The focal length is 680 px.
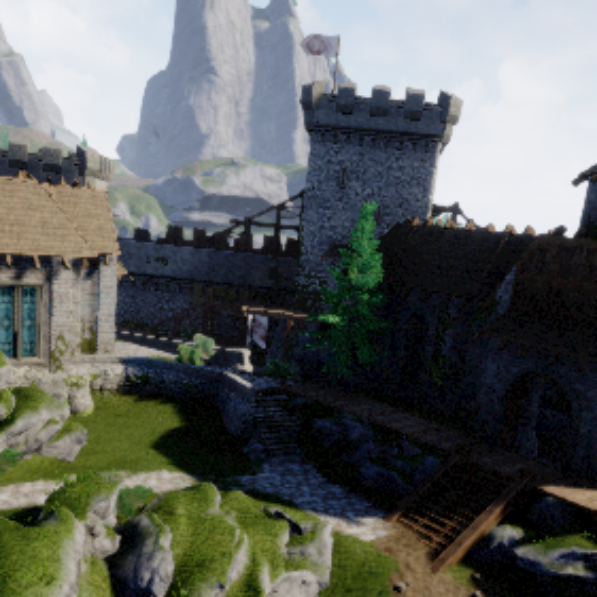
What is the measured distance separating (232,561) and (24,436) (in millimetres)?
10387

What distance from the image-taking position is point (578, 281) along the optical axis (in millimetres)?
26426

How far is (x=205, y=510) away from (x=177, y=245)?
3923 cm

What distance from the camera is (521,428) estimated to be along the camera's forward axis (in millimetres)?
31159

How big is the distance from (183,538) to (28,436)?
330 inches

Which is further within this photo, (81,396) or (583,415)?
(81,396)

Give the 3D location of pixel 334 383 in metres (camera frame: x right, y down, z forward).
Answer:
(1.96, 4.79, 36.74)

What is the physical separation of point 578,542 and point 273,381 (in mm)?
18972

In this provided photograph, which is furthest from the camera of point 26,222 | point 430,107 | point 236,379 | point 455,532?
point 430,107

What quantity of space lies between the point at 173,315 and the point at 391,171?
2092cm

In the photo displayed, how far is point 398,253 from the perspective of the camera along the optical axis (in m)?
38.2

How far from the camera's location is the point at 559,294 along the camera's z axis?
88.7 ft

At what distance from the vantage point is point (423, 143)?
53877 millimetres

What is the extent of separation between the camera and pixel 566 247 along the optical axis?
26948 mm

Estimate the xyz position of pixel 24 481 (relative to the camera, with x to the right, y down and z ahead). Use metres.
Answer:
(-9.91, 6.67, 23.80)

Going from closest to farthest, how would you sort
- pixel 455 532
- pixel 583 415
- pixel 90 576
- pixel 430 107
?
pixel 90 576, pixel 455 532, pixel 583 415, pixel 430 107

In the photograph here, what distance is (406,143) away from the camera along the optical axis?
53998 millimetres

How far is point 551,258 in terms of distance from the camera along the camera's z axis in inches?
1078

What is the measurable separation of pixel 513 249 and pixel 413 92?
76.0 ft

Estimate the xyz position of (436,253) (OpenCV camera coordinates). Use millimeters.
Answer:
(7242, -2113, 36447)

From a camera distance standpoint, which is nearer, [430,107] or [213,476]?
[213,476]

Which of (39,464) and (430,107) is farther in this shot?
(430,107)

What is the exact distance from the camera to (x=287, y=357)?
55404mm
